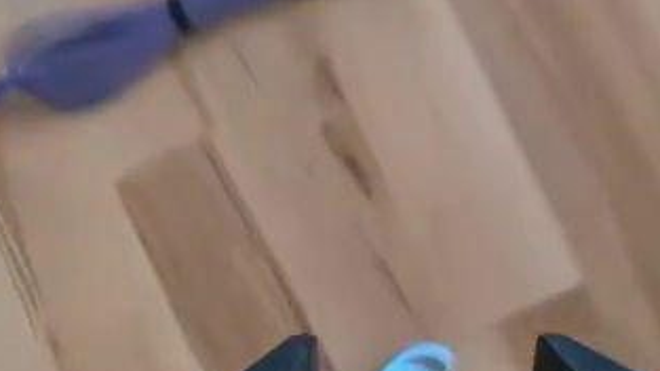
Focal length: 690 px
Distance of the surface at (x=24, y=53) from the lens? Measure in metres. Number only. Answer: 0.255
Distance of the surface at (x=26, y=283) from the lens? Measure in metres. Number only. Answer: 0.255
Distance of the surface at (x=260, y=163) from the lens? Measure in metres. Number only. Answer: 0.240
